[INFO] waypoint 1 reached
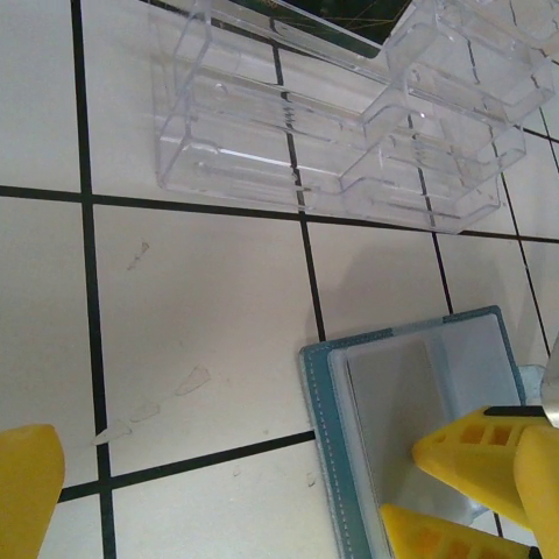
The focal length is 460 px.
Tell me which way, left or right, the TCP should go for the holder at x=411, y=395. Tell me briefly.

Right, that's it.

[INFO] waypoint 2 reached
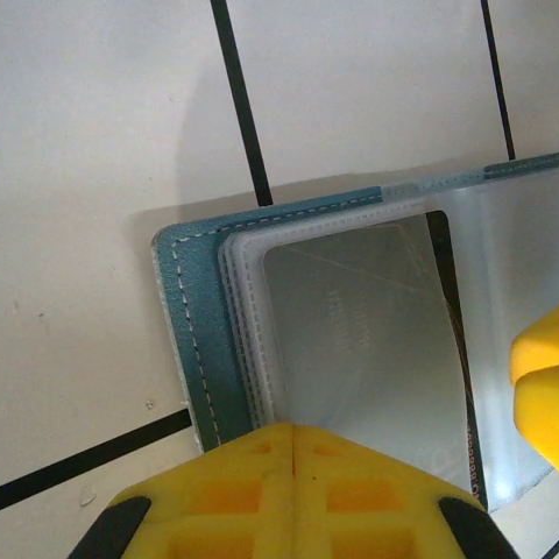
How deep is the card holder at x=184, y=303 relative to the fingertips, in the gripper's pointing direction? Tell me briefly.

1.0 cm in the pointing direction.

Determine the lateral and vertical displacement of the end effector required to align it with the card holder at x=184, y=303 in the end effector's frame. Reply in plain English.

Needs 2.0 cm left and 2.9 cm up to point at the card holder at x=184, y=303.

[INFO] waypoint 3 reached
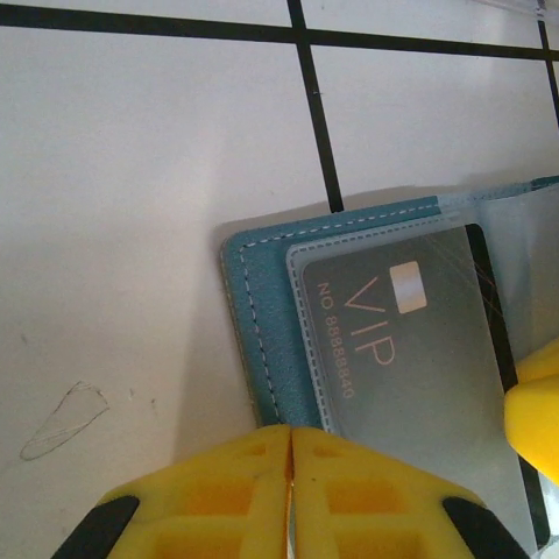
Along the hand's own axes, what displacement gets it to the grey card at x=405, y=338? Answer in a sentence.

Go 2.7 cm right, 1.5 cm up and 1.9 cm forward.

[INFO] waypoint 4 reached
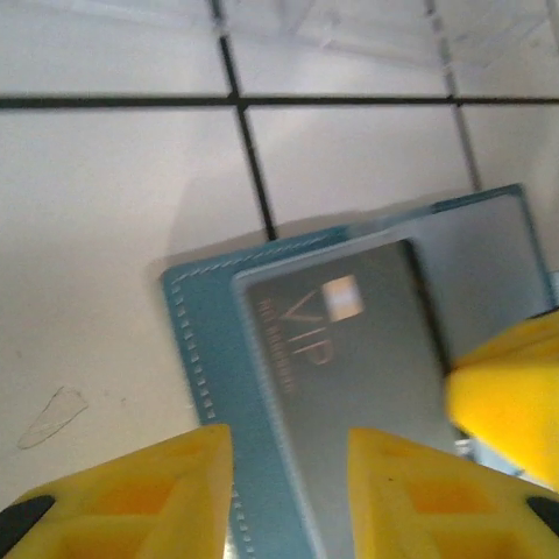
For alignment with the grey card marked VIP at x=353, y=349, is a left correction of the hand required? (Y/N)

N

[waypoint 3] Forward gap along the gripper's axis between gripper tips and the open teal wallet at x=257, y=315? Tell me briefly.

Something like 1.1 cm.

